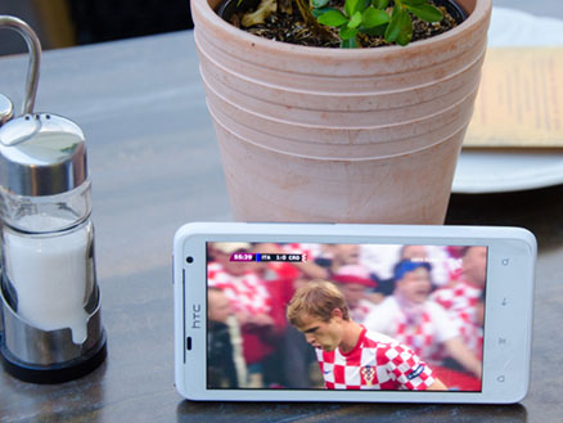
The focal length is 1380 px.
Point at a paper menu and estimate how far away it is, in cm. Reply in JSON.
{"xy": [545, 97], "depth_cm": 69.9}
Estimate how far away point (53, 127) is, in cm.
51.6
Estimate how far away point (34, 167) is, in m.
0.508
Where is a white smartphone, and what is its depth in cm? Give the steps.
Location: (354, 313)
Opposite edges: (176, 310), (531, 315)
Size in pixels = sqrt((531 - 176)^2 + (315 - 310)^2) = 355 px
Physical size ≈ 13.9 cm
Distance = focal length * physical size / size in pixels = 1380 * 13.9 / 355 = 54.0 cm
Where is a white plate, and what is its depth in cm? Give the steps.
Location: (528, 161)
Opposite edges: (518, 189), (543, 18)
Size in pixels = sqrt((543 - 518)^2 + (189 - 18)^2) = 173 px
Physical size ≈ 8.2 cm
Distance = focal length * physical size / size in pixels = 1380 * 8.2 / 173 = 65.4 cm
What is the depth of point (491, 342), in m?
0.542
